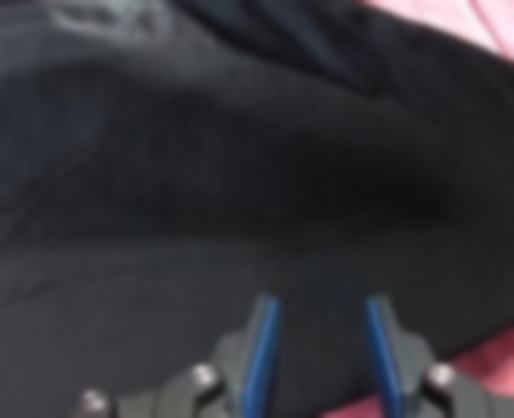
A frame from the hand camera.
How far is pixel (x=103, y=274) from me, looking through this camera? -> 0.127 metres or so.
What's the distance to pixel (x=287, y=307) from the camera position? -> 0.142 metres from the camera.
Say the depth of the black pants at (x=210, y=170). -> Its depth is about 0.145 metres.
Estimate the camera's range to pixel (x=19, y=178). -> Close to 0.122 metres.
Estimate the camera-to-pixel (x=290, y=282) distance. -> It's about 0.146 metres away.
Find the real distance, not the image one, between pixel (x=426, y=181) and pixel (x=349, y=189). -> About 0.046 metres apart.
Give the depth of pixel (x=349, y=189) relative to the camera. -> Pixel (x=349, y=189) sits about 0.163 metres away.
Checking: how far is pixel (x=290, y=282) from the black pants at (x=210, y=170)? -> Around 0.055 metres.
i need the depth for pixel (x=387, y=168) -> About 0.168 metres from the camera.
